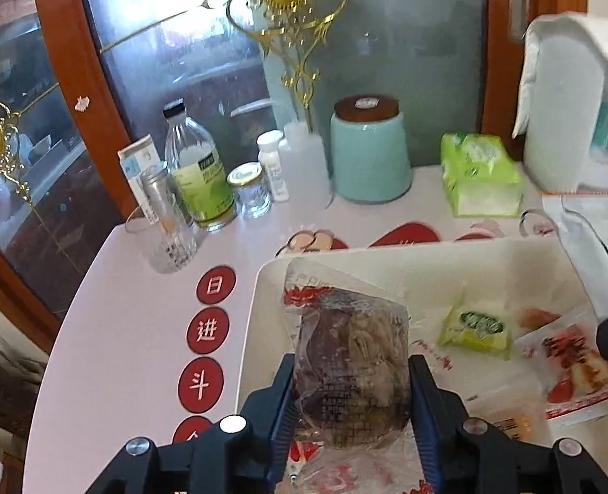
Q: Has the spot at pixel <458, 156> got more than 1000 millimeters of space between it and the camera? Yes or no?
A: No.
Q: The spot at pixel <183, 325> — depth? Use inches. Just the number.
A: 14.4
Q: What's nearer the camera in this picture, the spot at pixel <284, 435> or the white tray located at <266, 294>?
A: spot at pixel <284, 435>
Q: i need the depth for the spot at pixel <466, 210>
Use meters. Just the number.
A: 0.395
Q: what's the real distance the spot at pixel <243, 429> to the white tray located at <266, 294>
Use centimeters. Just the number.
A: 20.8
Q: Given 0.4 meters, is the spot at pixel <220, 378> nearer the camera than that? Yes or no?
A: Yes.
